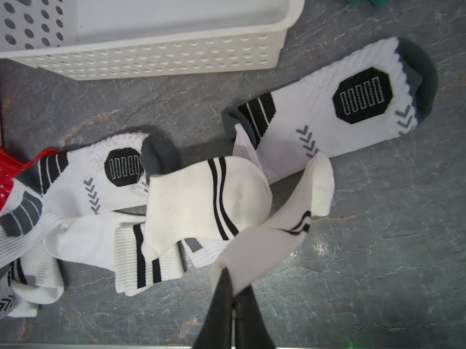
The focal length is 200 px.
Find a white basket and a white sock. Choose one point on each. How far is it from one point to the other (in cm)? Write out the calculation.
White basket: pixel (23, 24), depth ≈ 20.8 cm
White sock: pixel (364, 99), depth ≈ 20.1 cm
Difference in the image plane ≈ 36.7 cm
Depth difference = 20.8 - 20.1 = 0.7 cm
Total distance = √(difference in the image plane² + depth difference²) = √(36.7² + 0.7²) = 36.7 cm
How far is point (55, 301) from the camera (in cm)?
27.0
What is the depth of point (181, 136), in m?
0.247
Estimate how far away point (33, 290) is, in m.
0.263
